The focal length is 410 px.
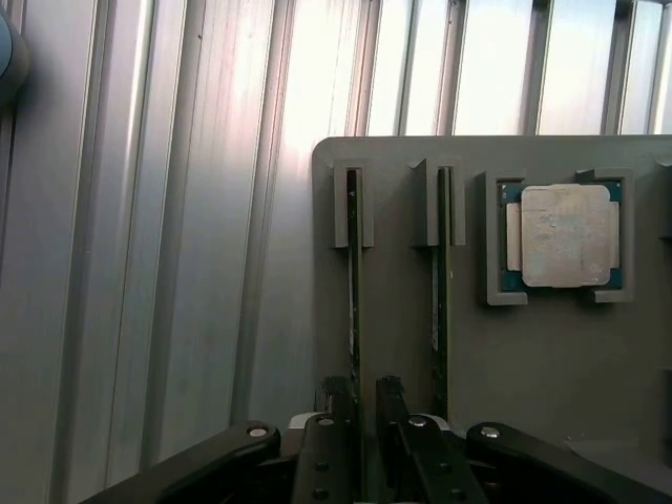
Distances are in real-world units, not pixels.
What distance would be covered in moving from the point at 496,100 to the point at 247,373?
0.172 meters

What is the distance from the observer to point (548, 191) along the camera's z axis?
0.562ft

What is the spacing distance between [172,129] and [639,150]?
21.5cm

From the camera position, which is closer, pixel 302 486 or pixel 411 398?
pixel 302 486

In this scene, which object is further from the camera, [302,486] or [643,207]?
[643,207]

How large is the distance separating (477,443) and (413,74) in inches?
6.31

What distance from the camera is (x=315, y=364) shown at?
0.617 ft

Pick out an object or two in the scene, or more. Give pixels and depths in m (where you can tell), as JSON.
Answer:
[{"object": "ram", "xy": [355, 282]}, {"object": "square silver processor chip", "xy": [565, 237], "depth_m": 0.172}, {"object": "grey holder", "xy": [399, 348], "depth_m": 0.185}]

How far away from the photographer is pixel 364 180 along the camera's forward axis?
0.533 ft

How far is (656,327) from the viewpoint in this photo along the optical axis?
18.8 cm

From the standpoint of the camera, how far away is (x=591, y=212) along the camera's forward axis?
0.173 meters

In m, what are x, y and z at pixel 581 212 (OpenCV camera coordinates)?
(0.104, -0.019, 0.172)

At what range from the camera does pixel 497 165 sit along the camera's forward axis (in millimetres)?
184

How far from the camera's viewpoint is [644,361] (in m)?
0.188

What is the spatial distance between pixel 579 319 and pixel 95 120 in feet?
0.785

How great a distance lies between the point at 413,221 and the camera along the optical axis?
18.4 cm

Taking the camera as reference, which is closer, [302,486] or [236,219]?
[302,486]

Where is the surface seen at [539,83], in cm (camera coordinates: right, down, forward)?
(9.7, -8.2, 19.3)
